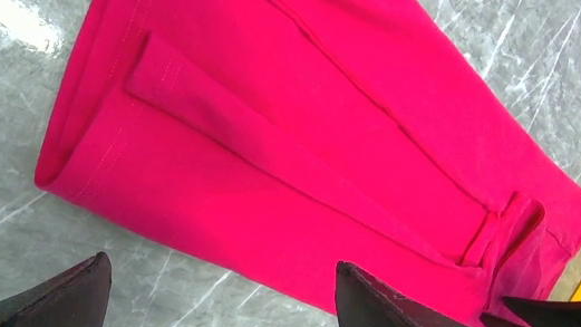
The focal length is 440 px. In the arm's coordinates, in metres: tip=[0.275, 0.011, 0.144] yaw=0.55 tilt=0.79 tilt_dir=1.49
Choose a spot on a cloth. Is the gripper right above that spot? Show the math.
Cloth: at (267, 111)
Spot straight below the gripper: (118, 196)
Offset right in the image ≈ 0.102 m
Offset up in the image ≈ 0.048 m
Image right, in the arm's axes = (cos(yaw), sin(yaw)) = (cos(0.55), sin(0.55)) = (0.853, 0.523)
Image up, in the arm's axes = (-sin(yaw), cos(yaw)) = (-0.523, 0.853)
Move = offset right · image right + offset up · image up = 0.102 · (0.853, 0.523) + 0.048 · (-0.523, 0.853) = (0.062, 0.094) m
Target = tip + move = (0.275, 0.011) + (0.062, 0.094) = (0.337, 0.105) m
Length of the move = √(0.062² + 0.094²) = 0.113 m
Lined up (within 0.02 m)? 0.113 ≥ 0.02, so no
